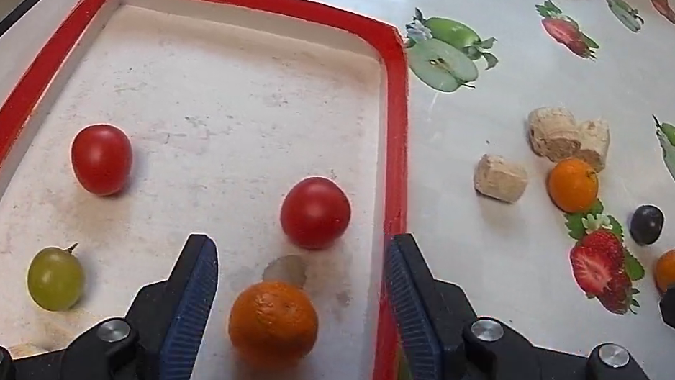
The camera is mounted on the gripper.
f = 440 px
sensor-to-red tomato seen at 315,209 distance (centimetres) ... 19.4
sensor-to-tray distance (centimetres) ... 26.1
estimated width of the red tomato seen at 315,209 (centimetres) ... 3.2
